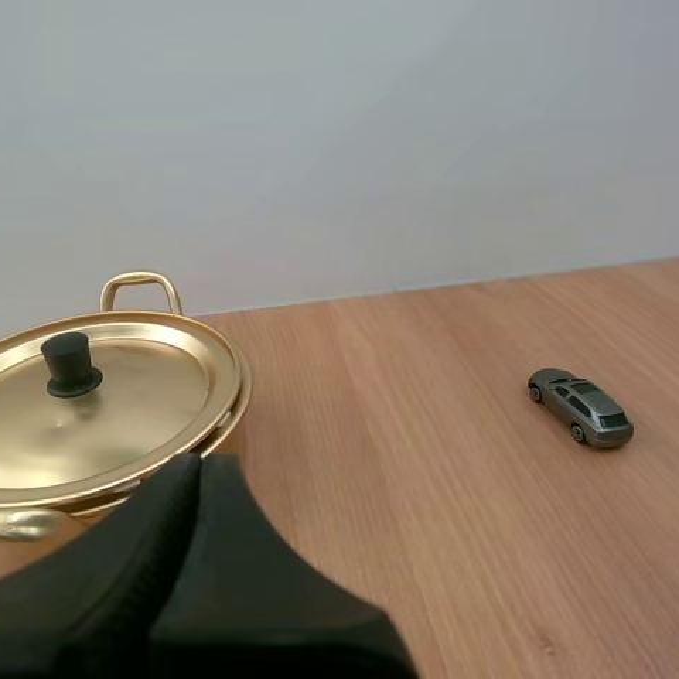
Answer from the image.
From the viewpoint of this photo, the gold round lid at (26, 425) is 10.1 inches away.
From the black knob at (67, 354) to the car at (596, 420) it is 11.0 inches.
The width across the car at (596, 420) works out to 1.1 inches.
At full length, the car at (596, 420) measures close to 2.5 inches.
